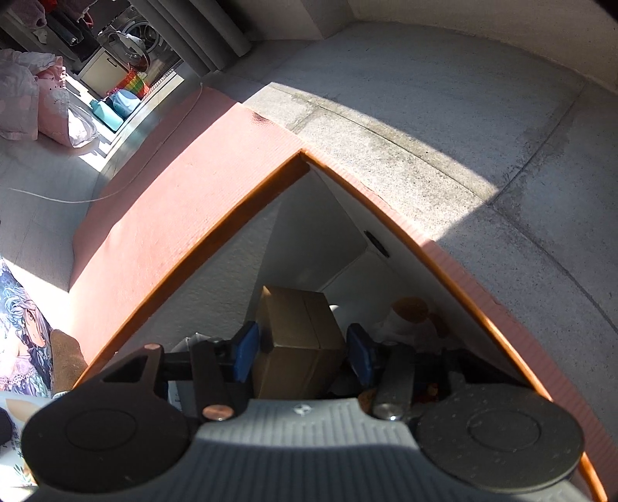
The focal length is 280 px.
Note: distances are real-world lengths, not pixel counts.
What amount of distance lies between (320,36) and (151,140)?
0.590 meters

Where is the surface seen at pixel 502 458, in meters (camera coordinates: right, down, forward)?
(0.039, 0.039, 0.036)

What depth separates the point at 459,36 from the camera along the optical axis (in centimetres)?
31.8

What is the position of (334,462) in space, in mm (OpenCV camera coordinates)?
(5, 35, 41)

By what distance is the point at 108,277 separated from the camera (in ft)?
1.686

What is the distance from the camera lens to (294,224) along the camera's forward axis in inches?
7.07

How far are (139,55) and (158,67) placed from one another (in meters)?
0.283

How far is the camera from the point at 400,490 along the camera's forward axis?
34mm

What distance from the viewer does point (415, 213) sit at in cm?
23.8

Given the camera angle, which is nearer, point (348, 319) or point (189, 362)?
point (189, 362)

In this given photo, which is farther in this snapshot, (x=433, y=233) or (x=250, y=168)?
(x=250, y=168)

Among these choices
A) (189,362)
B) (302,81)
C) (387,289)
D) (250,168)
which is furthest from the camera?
(302,81)

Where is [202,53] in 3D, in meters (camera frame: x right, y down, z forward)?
(-0.334, -0.682, 0.737)

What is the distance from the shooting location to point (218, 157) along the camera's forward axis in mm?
461

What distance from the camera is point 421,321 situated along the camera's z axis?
137 millimetres

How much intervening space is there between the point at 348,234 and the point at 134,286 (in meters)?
0.391

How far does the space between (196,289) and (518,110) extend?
359 mm

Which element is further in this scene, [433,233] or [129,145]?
[129,145]

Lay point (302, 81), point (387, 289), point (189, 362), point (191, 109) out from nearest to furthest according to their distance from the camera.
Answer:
point (189, 362) → point (387, 289) → point (302, 81) → point (191, 109)

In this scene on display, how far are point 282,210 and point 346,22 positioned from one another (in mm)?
647

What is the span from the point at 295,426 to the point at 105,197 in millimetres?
1023

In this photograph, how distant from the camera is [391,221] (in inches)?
4.14

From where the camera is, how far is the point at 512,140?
0.701 ft
